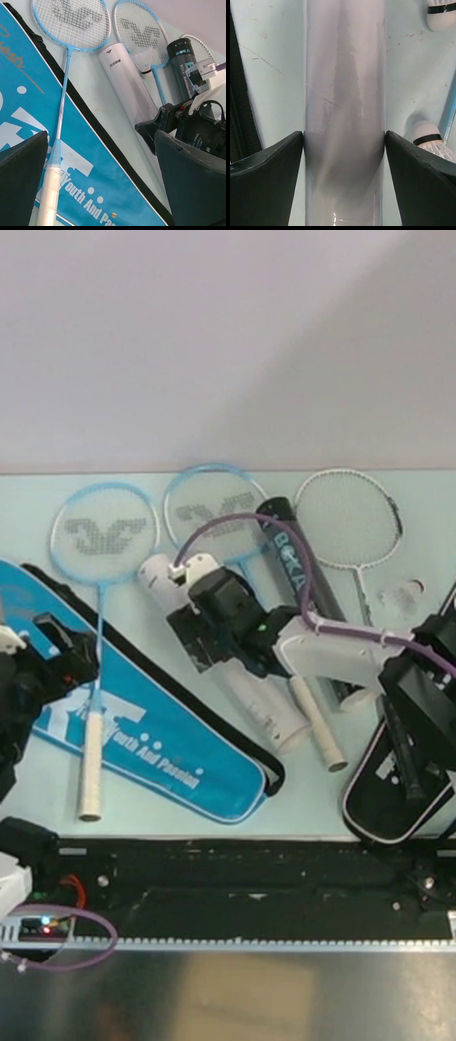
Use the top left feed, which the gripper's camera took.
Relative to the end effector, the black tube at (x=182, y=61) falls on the right.
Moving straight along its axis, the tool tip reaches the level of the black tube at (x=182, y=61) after 34.3 cm.
